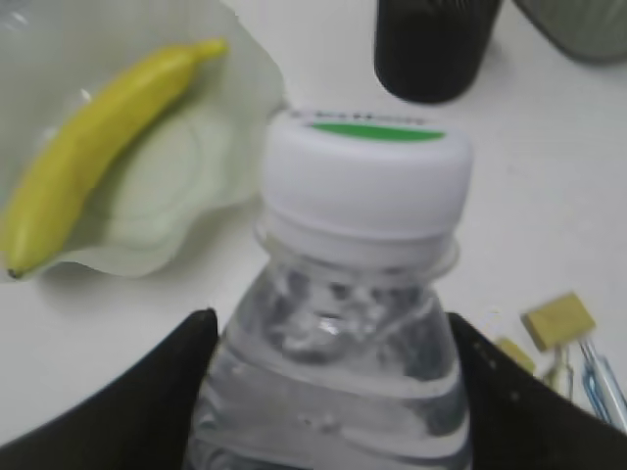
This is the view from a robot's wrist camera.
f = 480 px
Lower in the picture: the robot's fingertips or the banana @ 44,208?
The robot's fingertips.
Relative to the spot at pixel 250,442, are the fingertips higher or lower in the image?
Higher.
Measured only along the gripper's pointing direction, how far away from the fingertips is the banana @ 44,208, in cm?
Approx. 14.9 cm.
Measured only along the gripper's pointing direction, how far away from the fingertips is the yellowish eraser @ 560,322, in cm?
Approx. 12.8 cm.
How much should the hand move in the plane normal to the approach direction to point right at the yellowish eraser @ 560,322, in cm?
13.1 cm to the right; 7.2 cm down.
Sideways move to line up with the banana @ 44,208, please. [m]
0.151 m to the left.
